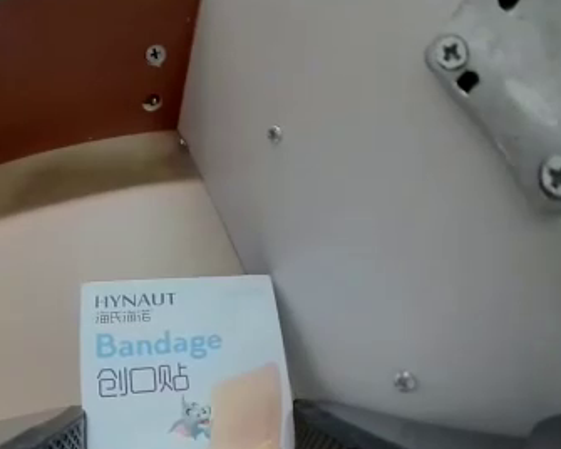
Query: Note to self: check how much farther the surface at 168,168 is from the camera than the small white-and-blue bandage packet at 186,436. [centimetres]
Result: 9.5
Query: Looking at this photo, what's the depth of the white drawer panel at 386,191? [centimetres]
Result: 7.2
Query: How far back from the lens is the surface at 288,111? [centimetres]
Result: 9.4
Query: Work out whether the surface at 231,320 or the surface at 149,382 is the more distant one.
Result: surface at 231,320
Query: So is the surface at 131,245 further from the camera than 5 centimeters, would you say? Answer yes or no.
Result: yes
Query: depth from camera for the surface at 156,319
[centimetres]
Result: 7.9
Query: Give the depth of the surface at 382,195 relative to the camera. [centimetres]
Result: 7.2
